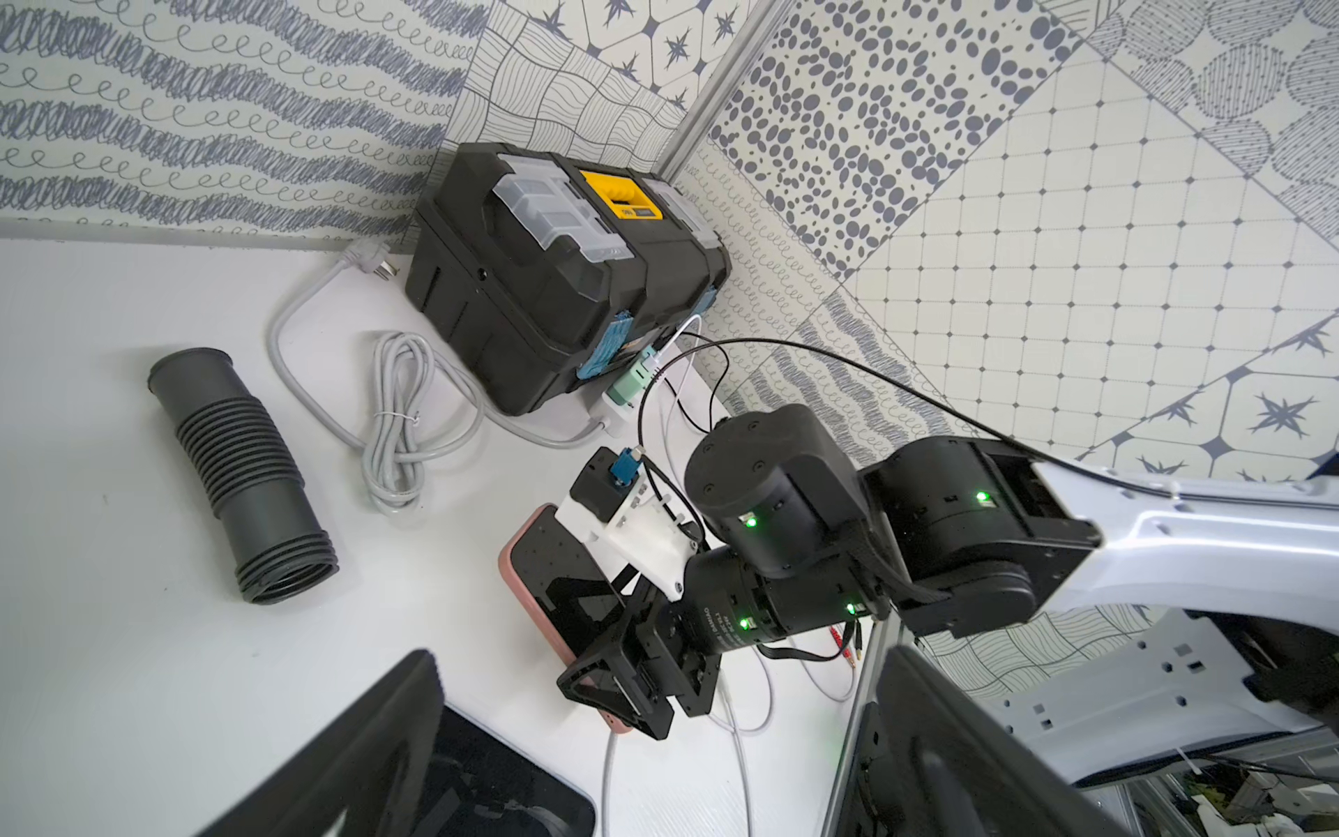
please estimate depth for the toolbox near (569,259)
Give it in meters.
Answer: about 0.406 m
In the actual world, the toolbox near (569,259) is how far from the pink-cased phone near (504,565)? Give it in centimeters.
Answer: about 23.8 cm
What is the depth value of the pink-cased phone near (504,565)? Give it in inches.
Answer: about 13.0 in
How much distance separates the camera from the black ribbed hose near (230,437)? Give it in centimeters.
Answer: about 29.1 cm
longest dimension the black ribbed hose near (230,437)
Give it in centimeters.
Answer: about 16.6 cm
